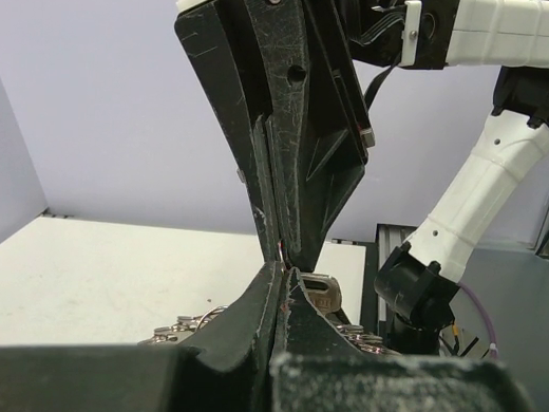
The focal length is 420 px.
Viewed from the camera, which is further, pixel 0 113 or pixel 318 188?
pixel 0 113

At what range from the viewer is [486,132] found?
1.466 ft

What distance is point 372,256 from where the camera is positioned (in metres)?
0.74

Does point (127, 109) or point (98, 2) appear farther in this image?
point (127, 109)

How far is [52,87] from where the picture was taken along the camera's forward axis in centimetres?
81.7

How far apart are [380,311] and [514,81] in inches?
13.83

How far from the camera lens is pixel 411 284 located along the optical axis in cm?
46.0

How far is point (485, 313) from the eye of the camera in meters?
0.59

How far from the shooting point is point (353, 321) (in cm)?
60.2

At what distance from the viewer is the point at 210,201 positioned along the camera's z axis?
34.06 inches

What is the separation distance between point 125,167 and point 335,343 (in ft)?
2.82

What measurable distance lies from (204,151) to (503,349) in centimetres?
60.3

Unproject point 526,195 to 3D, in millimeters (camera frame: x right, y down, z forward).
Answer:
(440, -18, 702)

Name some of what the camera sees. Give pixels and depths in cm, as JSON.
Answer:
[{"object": "small silver key", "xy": [321, 293], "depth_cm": 15.6}]

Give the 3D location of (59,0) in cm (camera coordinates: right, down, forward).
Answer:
(-36.3, -34.7, 73.3)

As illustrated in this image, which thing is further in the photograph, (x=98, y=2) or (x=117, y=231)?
(x=117, y=231)

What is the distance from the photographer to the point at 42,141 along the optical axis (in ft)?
2.89

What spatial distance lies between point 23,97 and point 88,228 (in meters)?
0.28
